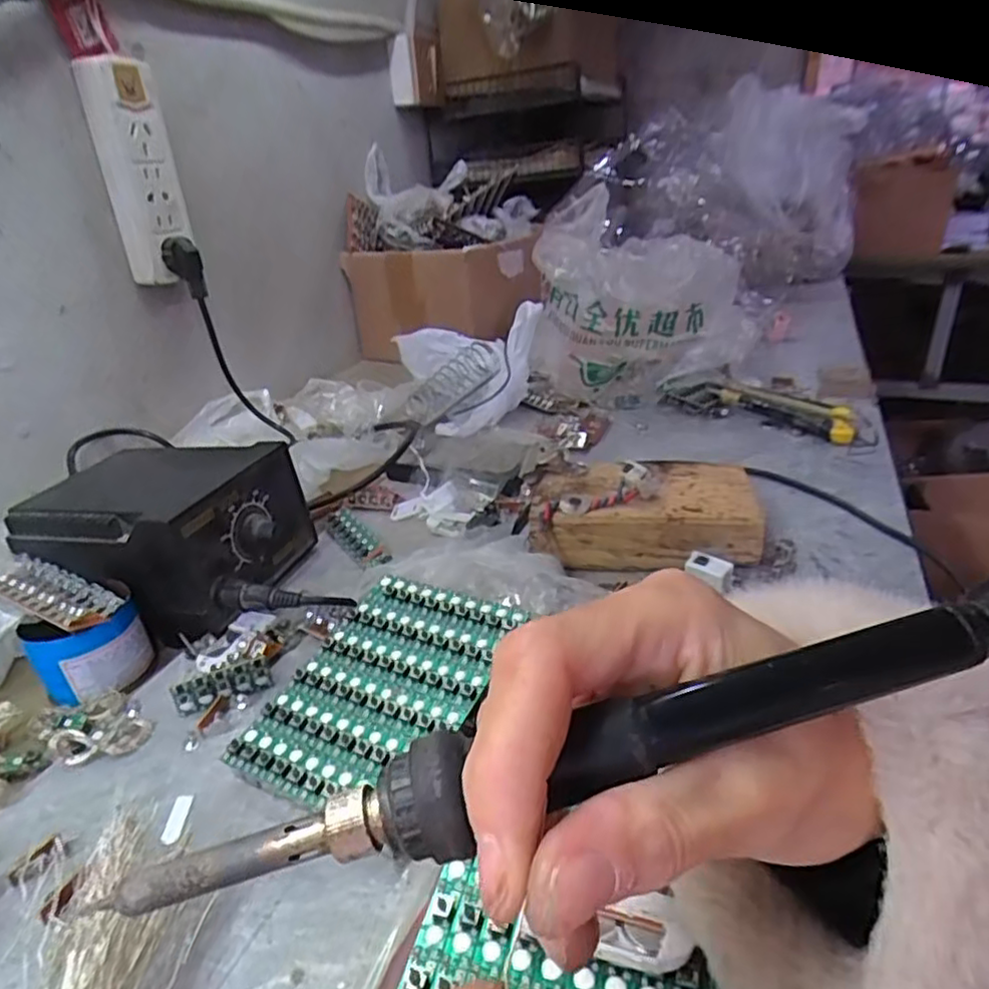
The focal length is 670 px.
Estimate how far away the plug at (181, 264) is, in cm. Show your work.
Edges: (166, 237), (208, 295)
True size ≈ 6.3 cm
Size in the image = √((208 - 166)² + (295 - 237)²) = 72 px
Depth = focal length × true size / size in the image = 670 × 6.3 / 72 = 58.6 cm
